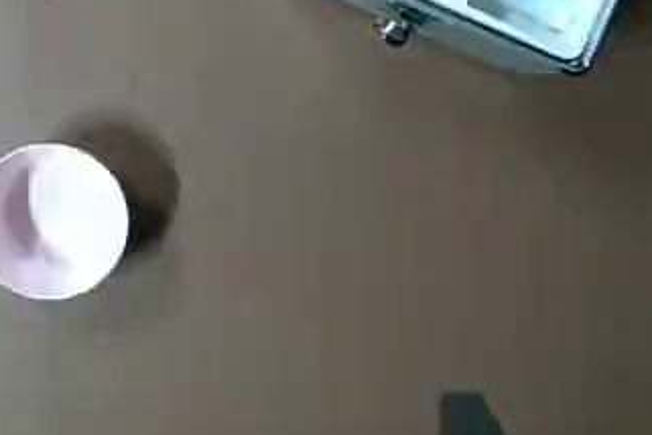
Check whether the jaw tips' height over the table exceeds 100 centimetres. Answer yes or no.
no
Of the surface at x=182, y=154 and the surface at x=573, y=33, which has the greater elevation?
the surface at x=573, y=33
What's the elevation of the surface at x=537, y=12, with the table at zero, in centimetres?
roughly 9.5 centimetres
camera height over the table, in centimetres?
roughly 63.3 centimetres
